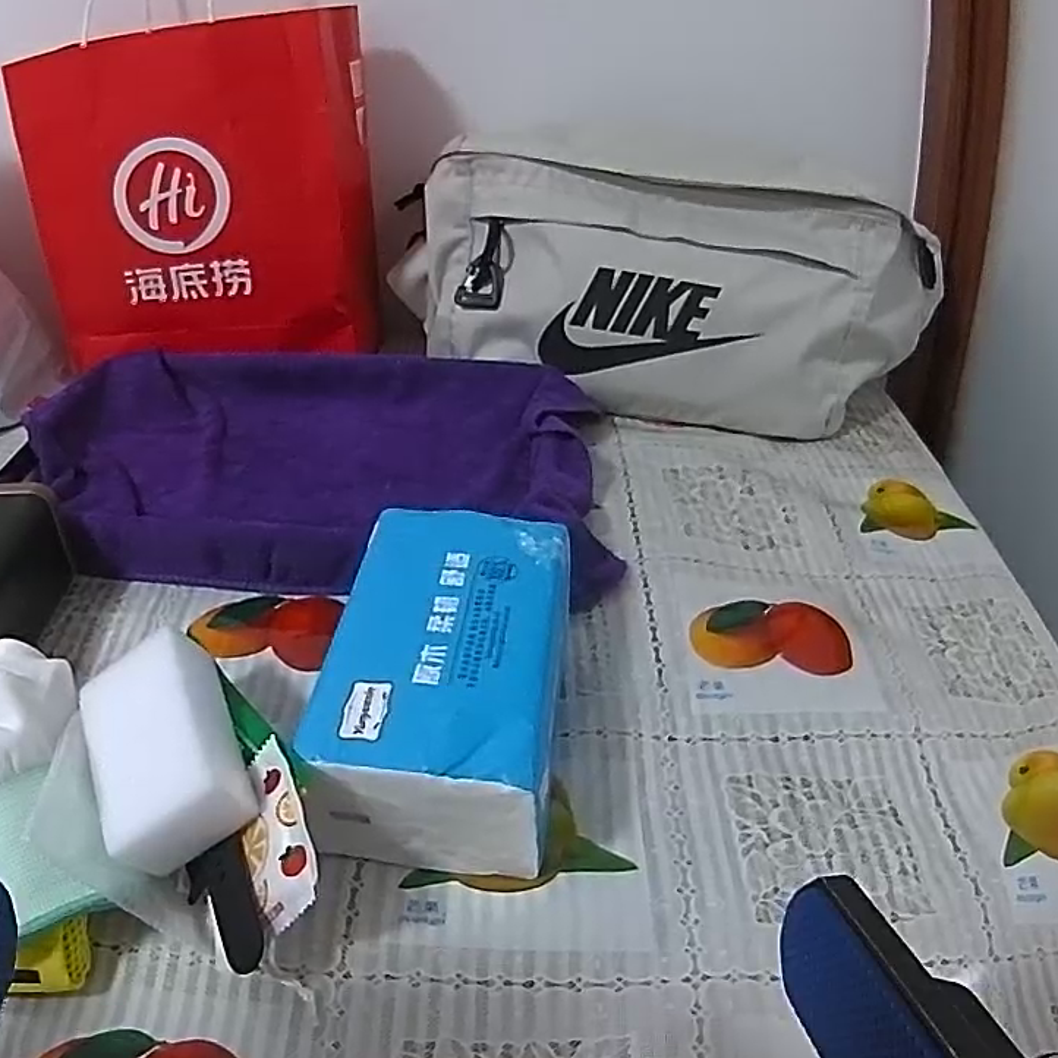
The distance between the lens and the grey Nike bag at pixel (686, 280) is 52.8 centimeters.
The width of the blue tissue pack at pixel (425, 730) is 8.8 centimeters.
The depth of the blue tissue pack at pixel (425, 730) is 30.9 centimeters.
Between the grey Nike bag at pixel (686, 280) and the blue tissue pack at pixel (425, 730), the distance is 37.9 centimeters.
